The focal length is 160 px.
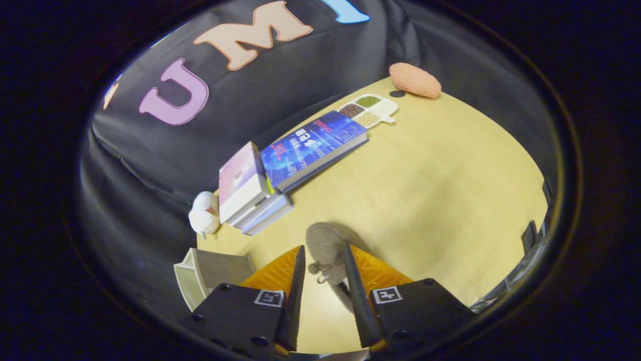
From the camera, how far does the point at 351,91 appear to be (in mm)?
616

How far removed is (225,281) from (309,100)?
29.52 inches

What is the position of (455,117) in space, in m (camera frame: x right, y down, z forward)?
(0.365, -0.226, 0.309)

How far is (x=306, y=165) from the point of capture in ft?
1.180

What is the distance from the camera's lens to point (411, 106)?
0.387 metres

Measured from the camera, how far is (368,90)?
0.507m

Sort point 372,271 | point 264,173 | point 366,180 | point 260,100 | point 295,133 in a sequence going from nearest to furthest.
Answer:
point 372,271 → point 366,180 → point 264,173 → point 295,133 → point 260,100

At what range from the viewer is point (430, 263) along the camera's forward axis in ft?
0.697

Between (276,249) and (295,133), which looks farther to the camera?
(295,133)

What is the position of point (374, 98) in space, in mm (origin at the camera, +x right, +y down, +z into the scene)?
(163, -339, 456)

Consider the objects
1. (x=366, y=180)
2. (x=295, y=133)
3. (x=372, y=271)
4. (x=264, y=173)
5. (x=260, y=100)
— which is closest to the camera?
(x=372, y=271)

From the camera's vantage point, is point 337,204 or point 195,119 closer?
point 337,204

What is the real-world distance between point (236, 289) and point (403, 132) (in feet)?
1.462

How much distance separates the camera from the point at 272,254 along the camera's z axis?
35.8 centimetres

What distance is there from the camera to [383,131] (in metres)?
0.386

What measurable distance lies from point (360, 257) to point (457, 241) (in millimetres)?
231

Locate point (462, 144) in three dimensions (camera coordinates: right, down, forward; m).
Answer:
(0.326, -0.116, 0.274)

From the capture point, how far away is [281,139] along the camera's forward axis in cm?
46.5

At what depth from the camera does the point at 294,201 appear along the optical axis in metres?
0.404

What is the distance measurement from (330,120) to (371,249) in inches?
15.69

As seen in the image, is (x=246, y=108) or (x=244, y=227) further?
(x=246, y=108)

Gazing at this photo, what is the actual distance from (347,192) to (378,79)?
2.191 feet

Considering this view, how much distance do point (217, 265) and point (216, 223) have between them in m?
0.267
